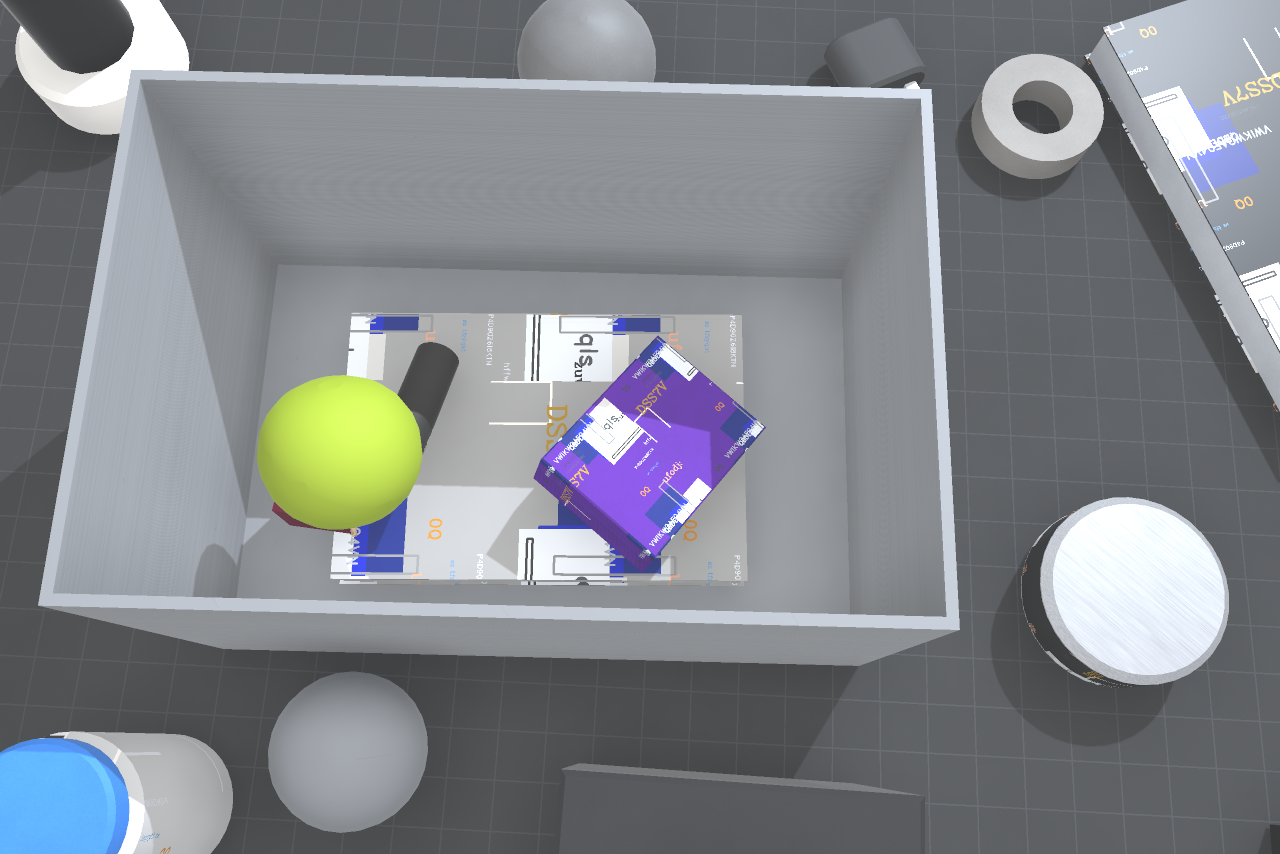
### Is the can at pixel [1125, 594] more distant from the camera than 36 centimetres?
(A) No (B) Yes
B

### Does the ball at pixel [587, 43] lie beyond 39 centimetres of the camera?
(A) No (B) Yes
B

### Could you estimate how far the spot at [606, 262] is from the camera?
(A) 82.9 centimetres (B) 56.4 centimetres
B

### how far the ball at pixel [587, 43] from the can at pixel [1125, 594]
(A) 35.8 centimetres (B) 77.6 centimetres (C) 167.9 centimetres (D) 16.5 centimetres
A

